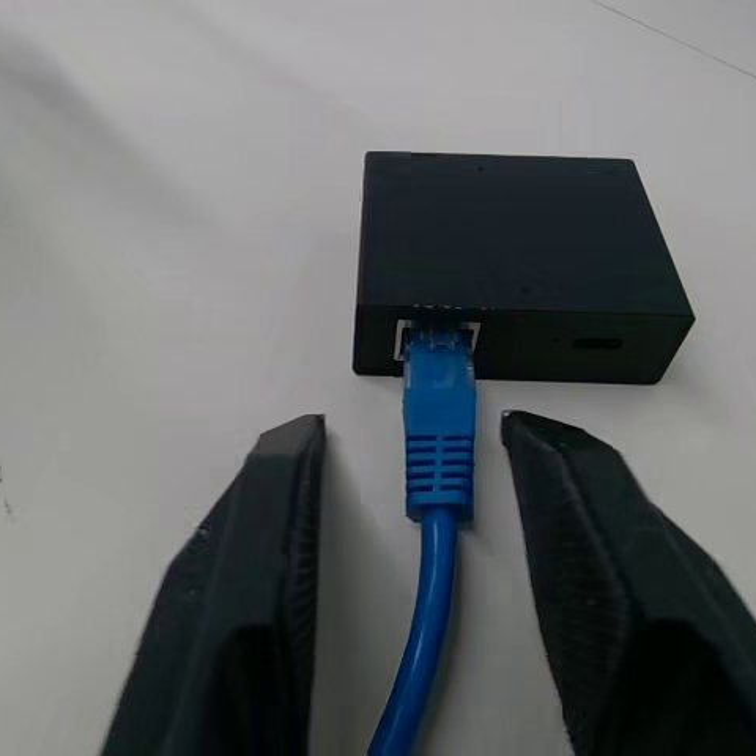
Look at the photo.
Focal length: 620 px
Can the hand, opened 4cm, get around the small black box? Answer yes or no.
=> no
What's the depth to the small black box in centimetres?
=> 10.3
